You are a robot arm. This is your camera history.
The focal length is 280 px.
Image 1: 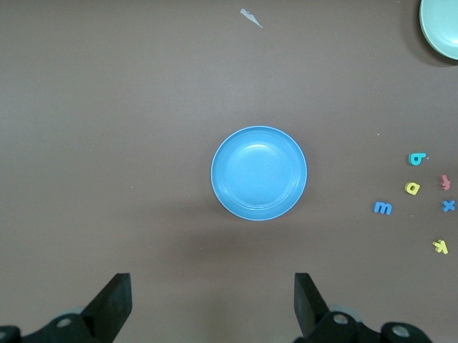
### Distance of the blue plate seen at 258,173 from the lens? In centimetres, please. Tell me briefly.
Roughly 58.8 centimeters from the viewpoint.

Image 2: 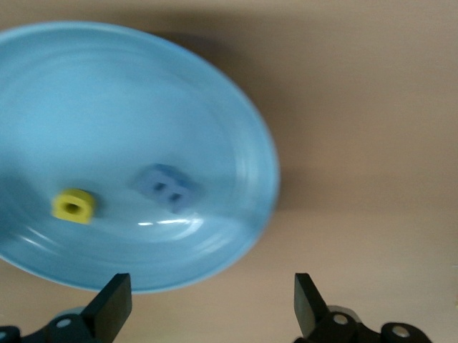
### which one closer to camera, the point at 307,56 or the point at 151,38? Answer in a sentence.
The point at 151,38 sits closer.

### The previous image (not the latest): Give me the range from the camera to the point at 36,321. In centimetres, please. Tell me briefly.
65.0 centimeters or so.

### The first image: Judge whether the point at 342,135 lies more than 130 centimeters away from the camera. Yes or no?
no

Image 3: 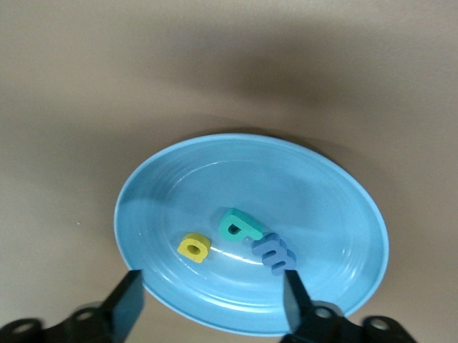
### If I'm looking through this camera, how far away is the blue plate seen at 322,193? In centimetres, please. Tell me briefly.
Somewhere near 18.4 centimeters.

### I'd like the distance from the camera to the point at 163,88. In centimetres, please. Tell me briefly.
17.8 centimeters or so.

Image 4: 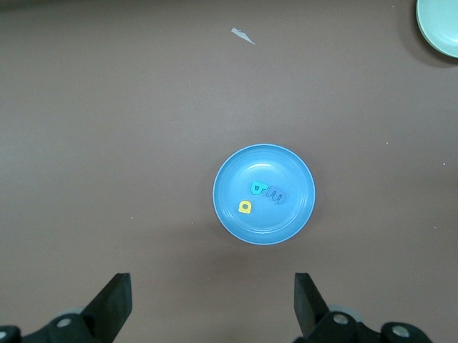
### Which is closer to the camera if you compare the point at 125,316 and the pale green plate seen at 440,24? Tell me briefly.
Closer: the point at 125,316

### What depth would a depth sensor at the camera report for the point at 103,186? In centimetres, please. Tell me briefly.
57.4 centimeters from the camera.

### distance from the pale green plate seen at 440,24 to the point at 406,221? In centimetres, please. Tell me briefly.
Straight line: 38.7 centimeters.

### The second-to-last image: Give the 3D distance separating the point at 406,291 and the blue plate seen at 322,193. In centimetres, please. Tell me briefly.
approx 13.0 centimeters

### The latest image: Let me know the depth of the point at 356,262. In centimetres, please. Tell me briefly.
Estimated at 56.4 centimeters.

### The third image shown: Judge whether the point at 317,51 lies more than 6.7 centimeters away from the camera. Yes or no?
yes

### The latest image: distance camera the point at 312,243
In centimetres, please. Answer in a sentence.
I'd say 56.5 centimeters.

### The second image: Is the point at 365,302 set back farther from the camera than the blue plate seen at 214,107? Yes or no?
yes

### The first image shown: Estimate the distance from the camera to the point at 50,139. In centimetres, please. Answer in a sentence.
The depth is 59.4 centimeters.

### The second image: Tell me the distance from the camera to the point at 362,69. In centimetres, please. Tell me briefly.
Depth: 17.5 centimeters.

